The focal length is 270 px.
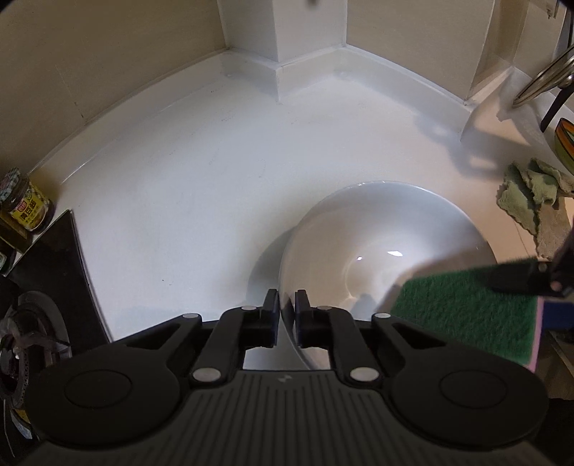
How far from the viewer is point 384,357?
0.075 meters

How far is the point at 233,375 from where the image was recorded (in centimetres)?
6.3

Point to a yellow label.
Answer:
(25, 204)

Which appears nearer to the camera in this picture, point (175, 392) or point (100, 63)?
point (175, 392)

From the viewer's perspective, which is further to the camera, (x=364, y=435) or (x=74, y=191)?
(x=74, y=191)

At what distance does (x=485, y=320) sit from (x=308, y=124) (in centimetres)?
30.4

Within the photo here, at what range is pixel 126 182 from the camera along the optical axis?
11.94 inches

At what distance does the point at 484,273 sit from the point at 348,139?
0.794 ft

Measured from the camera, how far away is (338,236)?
0.182 m

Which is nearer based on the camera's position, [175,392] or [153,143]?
[175,392]

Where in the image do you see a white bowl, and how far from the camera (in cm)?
[380,251], 19.5 cm

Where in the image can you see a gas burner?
(28, 344)

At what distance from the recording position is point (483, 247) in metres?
0.143

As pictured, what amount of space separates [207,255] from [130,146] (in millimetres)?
245

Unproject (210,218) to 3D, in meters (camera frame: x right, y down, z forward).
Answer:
(-0.079, -0.017, 0.266)

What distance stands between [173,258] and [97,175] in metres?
0.217

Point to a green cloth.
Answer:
[527, 193]

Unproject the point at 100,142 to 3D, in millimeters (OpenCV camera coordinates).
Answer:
(-301, -150, 337)

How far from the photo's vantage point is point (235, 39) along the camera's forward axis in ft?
1.151

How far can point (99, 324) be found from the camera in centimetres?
20.7

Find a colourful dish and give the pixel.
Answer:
(564, 143)

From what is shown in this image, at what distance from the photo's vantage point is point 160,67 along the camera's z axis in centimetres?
33.2
